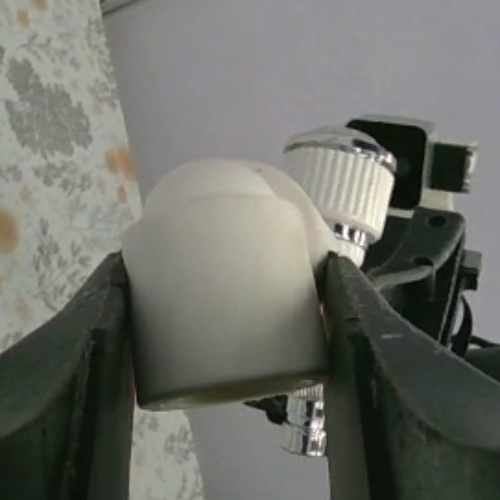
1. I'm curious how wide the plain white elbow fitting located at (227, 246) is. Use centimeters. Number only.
3.4
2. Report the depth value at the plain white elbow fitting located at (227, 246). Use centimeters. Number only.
12.7
